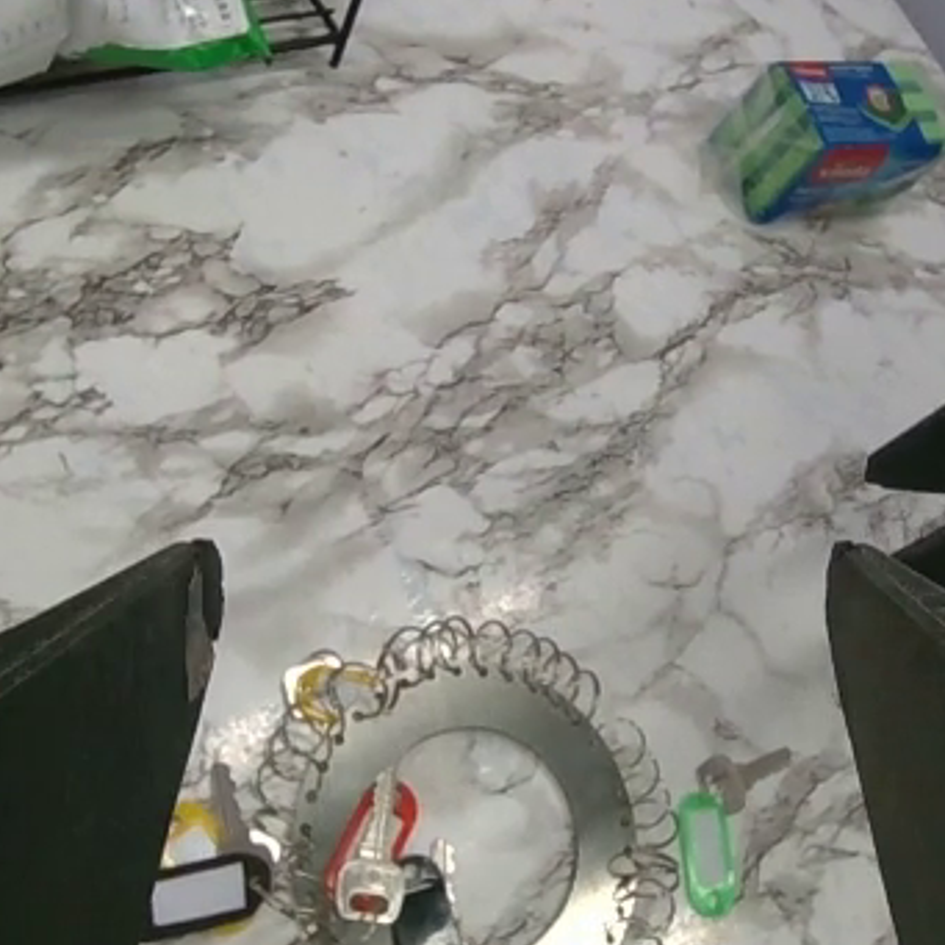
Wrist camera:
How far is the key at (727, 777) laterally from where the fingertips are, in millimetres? Right: 78 millimetres.
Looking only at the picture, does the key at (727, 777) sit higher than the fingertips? No.
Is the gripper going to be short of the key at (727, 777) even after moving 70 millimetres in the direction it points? Yes.
